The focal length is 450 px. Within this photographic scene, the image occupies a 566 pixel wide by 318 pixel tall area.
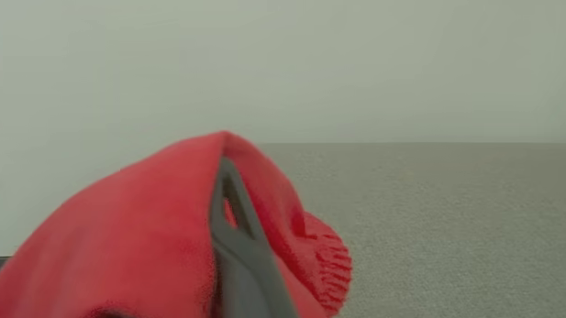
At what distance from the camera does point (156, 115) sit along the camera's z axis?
64.4cm

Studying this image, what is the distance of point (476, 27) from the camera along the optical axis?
69.4 centimetres

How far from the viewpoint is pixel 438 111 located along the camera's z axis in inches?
29.83

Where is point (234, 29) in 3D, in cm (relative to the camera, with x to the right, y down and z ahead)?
(-6.4, -17.3, 60.8)

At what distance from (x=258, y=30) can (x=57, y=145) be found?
1.105 ft

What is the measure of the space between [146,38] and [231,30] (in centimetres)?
11.5

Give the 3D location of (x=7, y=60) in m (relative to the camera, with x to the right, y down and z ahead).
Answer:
(-0.365, -0.134, 0.545)

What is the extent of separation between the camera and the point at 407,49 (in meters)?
0.69

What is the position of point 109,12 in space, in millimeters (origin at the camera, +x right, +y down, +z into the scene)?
(-220, -191, 551)

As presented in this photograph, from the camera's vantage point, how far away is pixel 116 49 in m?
0.58

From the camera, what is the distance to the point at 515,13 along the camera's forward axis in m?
0.70

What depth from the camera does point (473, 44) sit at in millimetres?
707

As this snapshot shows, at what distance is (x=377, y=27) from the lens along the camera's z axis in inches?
25.90

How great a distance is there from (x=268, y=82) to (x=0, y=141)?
40.5 cm

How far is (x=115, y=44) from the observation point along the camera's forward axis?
57.5cm

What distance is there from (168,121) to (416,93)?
371 millimetres
